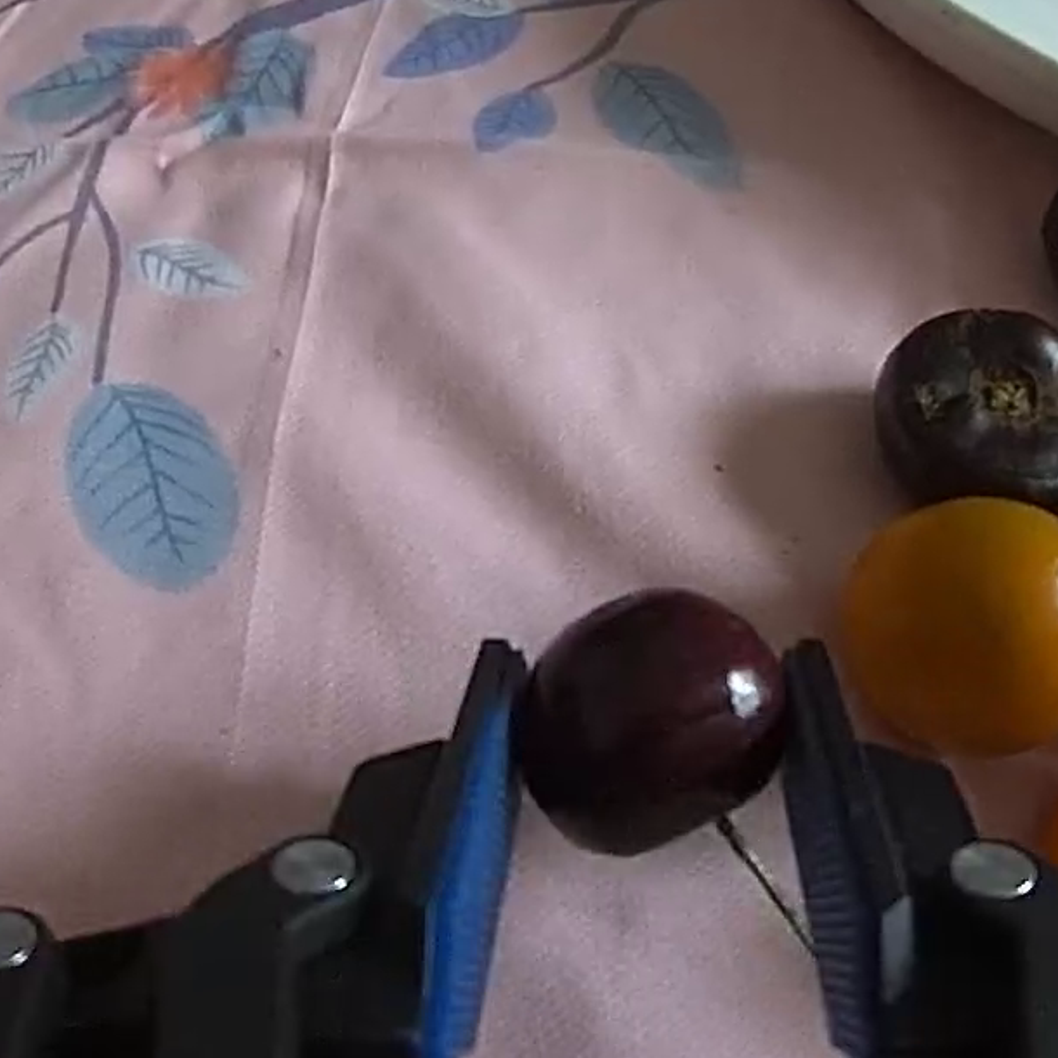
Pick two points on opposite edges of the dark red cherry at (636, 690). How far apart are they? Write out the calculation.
True size ≈ 2.6 cm
Opposite edges: (594, 610), (705, 822)
Size in pixels = √((705 - 594)² + (822 - 610)²) = 239 px
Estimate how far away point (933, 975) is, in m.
0.070
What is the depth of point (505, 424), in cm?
17.1
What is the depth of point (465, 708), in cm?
10.5
